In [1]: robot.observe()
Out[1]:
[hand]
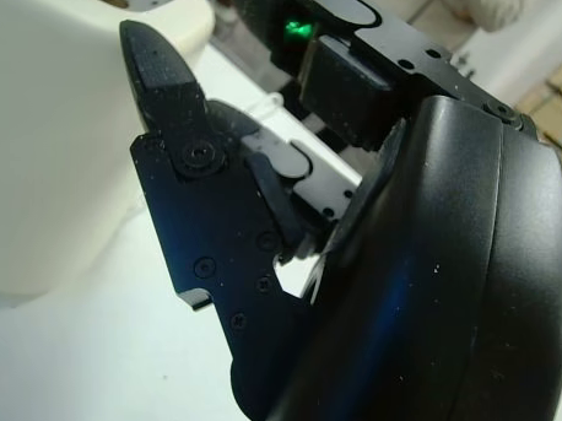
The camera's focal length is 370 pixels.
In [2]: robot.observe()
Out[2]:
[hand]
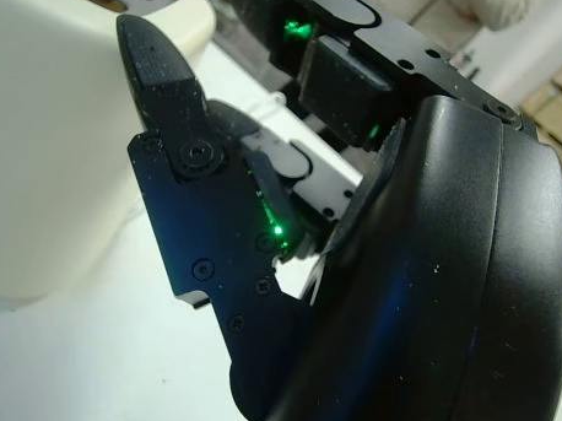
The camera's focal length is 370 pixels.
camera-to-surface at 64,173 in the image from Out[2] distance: 156 millimeters.
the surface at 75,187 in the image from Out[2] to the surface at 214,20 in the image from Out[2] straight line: 106 millimeters.
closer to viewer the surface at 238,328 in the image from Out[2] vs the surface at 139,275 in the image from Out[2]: The surface at 238,328 in the image from Out[2].
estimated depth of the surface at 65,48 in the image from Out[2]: 119 millimeters.
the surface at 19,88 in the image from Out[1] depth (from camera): 130 millimeters.
